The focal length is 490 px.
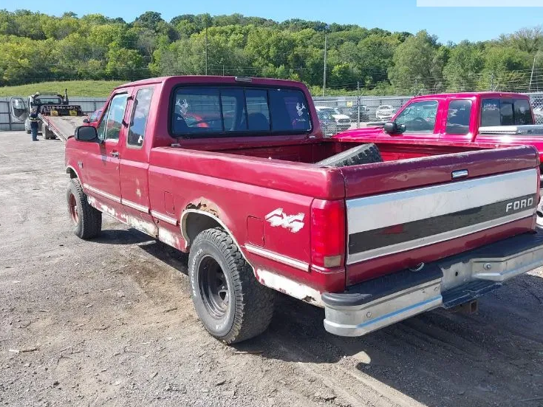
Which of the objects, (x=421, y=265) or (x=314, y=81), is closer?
(x=421, y=265)

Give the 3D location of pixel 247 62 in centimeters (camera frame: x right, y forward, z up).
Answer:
(-345, 7020, 2001)

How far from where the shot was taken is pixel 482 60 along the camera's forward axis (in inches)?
2521

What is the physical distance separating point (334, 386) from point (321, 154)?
2915mm

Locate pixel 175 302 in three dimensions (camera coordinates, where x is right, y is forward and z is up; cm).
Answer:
(-89, 459, -92)

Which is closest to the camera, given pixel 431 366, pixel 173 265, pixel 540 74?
pixel 431 366

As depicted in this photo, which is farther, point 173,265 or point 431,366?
point 173,265

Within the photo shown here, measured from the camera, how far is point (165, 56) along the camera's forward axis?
69716 millimetres

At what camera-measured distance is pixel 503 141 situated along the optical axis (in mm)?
6505

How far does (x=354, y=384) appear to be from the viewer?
10.4 feet

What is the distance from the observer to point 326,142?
17.9 feet

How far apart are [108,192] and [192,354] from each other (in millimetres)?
2484

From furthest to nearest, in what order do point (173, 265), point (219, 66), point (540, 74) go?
1. point (219, 66)
2. point (540, 74)
3. point (173, 265)

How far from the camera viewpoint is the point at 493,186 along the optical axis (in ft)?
11.1

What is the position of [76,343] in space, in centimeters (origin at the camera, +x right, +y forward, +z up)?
(-151, 384, -108)

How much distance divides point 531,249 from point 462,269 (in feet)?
2.15

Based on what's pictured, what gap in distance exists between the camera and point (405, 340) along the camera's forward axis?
3705 millimetres

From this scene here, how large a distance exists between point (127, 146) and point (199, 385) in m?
2.53

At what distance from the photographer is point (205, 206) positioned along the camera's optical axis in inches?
143

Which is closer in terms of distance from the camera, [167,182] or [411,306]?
[411,306]

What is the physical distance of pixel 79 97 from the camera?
38324 millimetres

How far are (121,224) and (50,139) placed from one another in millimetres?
19711

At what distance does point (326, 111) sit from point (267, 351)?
18993 mm
